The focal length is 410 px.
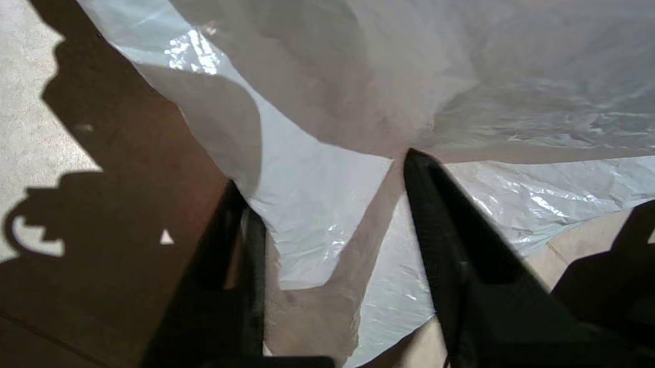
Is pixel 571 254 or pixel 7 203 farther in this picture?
pixel 571 254

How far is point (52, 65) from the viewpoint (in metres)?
0.24

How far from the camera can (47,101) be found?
243mm

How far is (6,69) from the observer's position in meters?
0.23

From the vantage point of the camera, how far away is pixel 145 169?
0.27 meters

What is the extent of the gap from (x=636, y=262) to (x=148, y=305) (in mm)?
562

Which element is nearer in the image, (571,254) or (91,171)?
(91,171)

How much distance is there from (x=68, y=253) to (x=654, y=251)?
0.65 meters

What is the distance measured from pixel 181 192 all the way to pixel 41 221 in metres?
0.09

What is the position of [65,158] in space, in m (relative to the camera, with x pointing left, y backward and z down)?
(0.168, -0.249, -0.016)

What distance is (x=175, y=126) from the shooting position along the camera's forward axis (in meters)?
0.28

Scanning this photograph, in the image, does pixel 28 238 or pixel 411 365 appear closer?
pixel 28 238

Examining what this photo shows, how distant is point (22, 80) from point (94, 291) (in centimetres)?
14.2

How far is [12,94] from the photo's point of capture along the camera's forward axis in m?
0.23

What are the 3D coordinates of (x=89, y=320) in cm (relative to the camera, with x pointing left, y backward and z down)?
(15.9, -25.9, 9.1)

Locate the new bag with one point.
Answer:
(331, 228)

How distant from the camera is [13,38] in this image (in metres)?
0.23

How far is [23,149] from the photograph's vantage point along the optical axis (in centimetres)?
23.8
